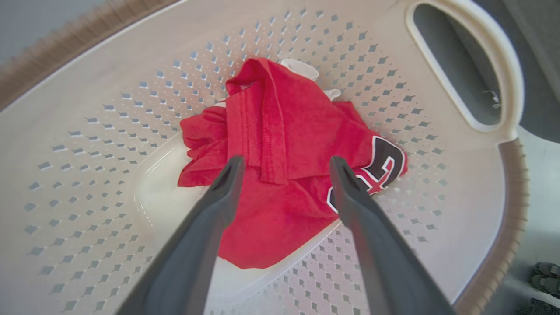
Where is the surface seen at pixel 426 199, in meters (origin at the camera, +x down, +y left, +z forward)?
(0.039, -0.117, 0.168)

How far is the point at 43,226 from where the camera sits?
12.0 cm

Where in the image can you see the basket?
(131, 87)

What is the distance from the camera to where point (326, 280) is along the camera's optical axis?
0.18 m

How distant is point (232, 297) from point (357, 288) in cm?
12.4

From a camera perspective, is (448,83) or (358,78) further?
(358,78)

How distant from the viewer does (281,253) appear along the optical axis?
0.18 meters

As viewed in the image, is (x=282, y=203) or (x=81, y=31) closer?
(x=81, y=31)

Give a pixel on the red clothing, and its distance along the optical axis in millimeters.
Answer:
(284, 131), 167 millimeters

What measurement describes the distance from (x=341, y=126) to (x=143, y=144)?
0.559ft

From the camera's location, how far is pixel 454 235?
0.452ft

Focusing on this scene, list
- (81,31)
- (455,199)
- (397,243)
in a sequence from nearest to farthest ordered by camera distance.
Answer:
(397,243) → (81,31) → (455,199)

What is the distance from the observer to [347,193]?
3.19 inches

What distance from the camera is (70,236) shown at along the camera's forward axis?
0.446ft

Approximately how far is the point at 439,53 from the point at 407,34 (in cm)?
2.3

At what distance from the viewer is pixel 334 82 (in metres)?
0.20

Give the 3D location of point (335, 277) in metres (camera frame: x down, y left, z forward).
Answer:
(0.105, -0.047, 0.176)

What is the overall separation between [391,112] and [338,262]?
13.8 cm

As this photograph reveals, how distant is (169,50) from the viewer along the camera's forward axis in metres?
0.12
